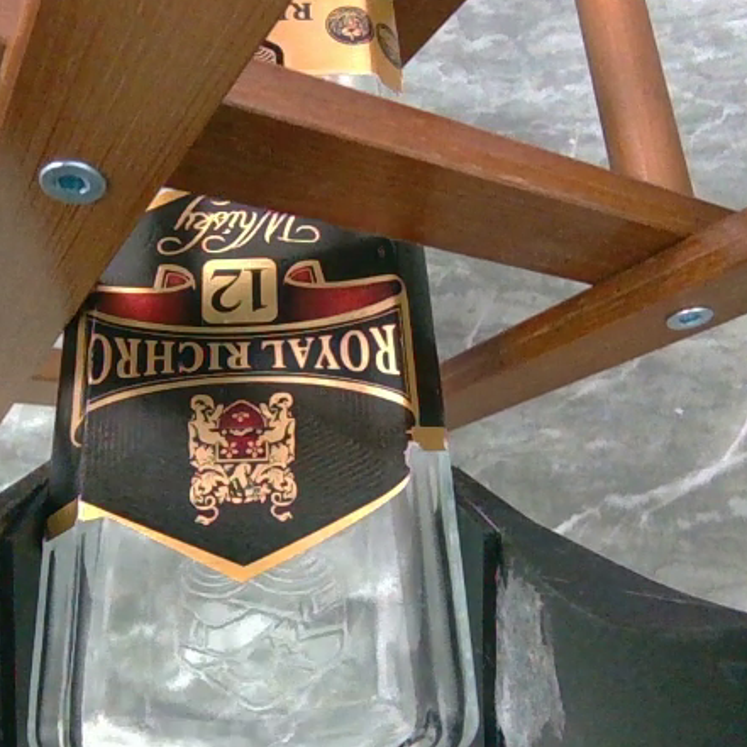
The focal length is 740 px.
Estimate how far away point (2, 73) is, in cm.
7.6
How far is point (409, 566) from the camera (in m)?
0.105
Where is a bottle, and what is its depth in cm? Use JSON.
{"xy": [253, 673], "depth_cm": 9.9}
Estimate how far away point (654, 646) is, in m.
0.061
